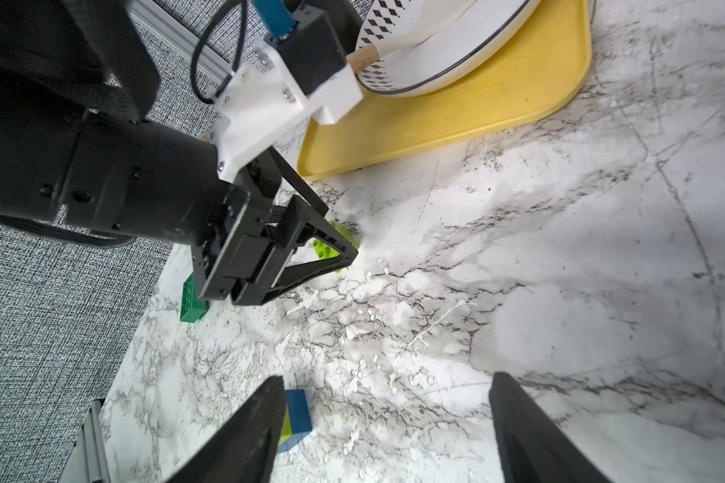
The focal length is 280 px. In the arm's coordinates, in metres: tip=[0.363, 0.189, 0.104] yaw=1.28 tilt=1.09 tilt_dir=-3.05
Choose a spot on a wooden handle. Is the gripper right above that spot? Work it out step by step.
Wooden handle: pixel (363, 57)
Spot straight below the gripper: (481, 397)
Offset right in the picture ~ -0.053 m
Offset up in the picture ~ 0.278 m
Picture right, in the arm's axes = (cos(yaw), sin(yaw)) = (cos(1.28), sin(1.28)) = (0.287, 0.958)
Picture up, in the arm's axes = (-sin(yaw), cos(yaw)) = (-0.958, 0.287)
Move = offset right * picture right + offset up * picture up = -0.053 * (0.287, 0.958) + 0.278 * (-0.958, 0.287) = (-0.282, 0.029) m
Goal = tip + move = (0.363, 0.189) + (-0.282, 0.029) = (0.081, 0.218) m
Distance to move = sqrt((-0.282)**2 + 0.029**2) = 0.283 m
Lined up (within 0.02 m)? 0.283 >= 0.02, so no
